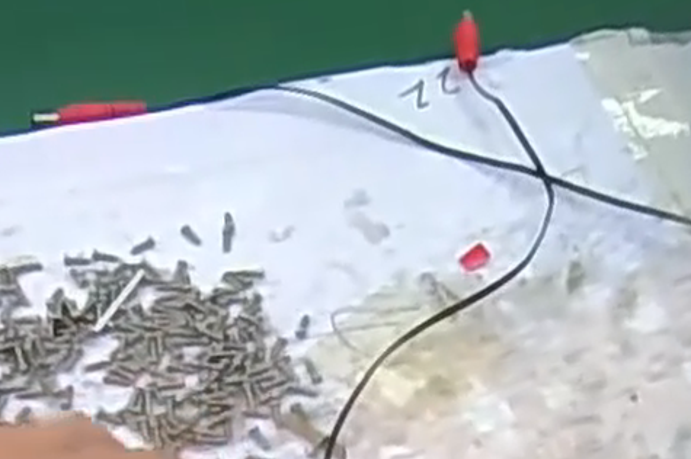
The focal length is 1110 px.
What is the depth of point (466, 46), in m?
0.484
